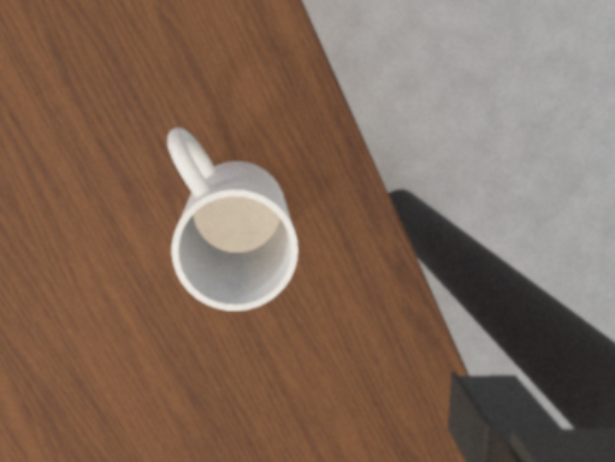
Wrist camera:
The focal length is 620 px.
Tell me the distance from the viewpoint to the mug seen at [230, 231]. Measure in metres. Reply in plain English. Looks like 0.418 meters.
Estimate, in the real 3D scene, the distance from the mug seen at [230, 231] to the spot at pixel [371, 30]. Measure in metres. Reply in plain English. 0.981 meters
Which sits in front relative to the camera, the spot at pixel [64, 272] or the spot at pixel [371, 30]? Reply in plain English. the spot at pixel [64, 272]
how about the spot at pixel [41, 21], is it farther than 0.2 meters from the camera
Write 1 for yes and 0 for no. 1
